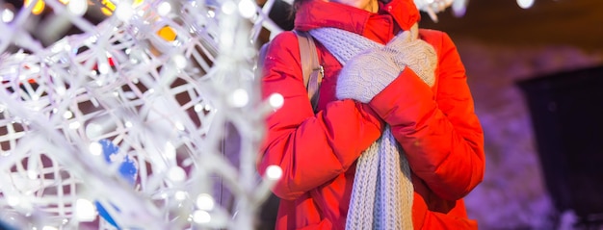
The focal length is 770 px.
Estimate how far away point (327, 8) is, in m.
1.795
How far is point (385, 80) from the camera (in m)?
1.642
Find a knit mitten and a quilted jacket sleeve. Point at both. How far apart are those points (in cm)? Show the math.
Knit mitten: at (366, 75), depth ≈ 164.6 cm
Quilted jacket sleeve: at (436, 123), depth ≈ 163.1 cm
Difference in the image plane ≈ 18.1 cm
Depth difference = 164.6 − 163.1 = 1.5 cm
Total distance = √(difference in the image plane² + depth difference²) = √(18.1² + 1.5²) = 18.2 cm
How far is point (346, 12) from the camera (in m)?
1.790
